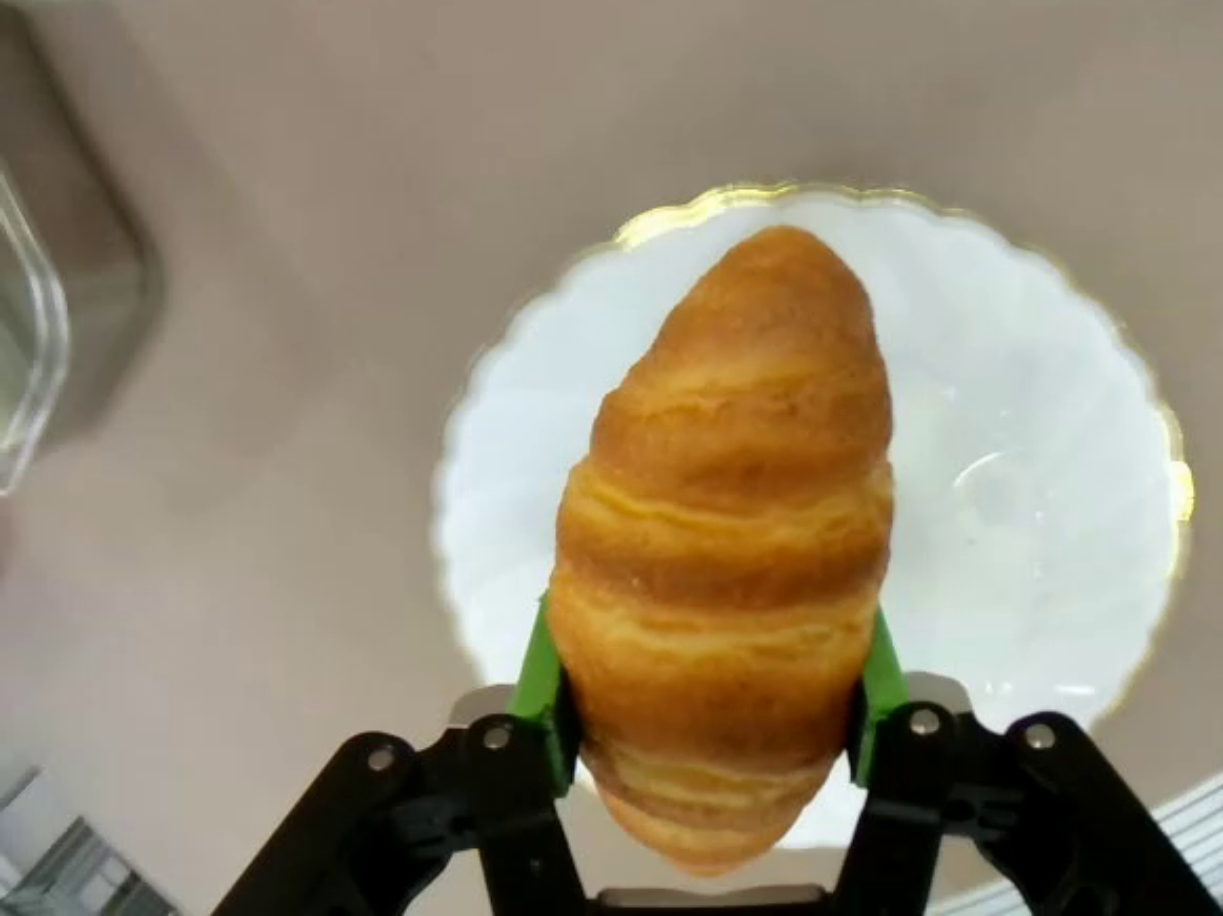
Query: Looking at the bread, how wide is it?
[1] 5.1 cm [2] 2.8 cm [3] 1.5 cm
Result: [1]
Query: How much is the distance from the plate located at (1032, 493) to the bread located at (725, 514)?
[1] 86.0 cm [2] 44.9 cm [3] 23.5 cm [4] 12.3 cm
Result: [4]
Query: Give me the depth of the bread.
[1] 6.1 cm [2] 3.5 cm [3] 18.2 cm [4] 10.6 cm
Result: [4]
